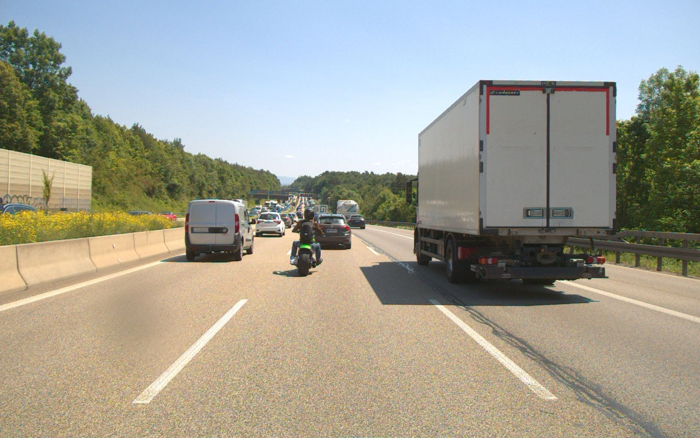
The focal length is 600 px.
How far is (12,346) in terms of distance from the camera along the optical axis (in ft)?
22.8

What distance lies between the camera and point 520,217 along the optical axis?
10.8m

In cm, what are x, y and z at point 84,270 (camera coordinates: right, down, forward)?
(-633, 117, 1439)

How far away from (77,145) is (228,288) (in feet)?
214

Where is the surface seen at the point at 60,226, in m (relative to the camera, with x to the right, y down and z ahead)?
(-7.00, 0.18, 14.60)

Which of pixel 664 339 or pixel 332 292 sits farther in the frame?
pixel 332 292

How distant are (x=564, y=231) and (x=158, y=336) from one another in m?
7.13

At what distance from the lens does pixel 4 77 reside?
55477mm

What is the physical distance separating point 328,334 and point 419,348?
1321 millimetres

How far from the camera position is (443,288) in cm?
1290

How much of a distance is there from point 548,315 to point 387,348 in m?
3.72

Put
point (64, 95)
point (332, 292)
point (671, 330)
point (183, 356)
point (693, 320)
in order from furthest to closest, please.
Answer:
point (64, 95) > point (332, 292) > point (693, 320) > point (671, 330) > point (183, 356)

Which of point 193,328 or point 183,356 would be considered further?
point 193,328

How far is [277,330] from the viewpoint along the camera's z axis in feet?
26.2

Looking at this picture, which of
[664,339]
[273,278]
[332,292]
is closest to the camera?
[664,339]

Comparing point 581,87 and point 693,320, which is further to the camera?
point 581,87

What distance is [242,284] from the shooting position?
43.4 ft

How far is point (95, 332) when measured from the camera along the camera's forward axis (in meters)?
7.89

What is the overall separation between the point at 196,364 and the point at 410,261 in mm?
14898

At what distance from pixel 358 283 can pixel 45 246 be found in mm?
6747

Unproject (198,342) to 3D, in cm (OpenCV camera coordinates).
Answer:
(-181, 140, 722)

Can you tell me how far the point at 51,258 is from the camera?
1304cm

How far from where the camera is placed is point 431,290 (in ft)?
41.3
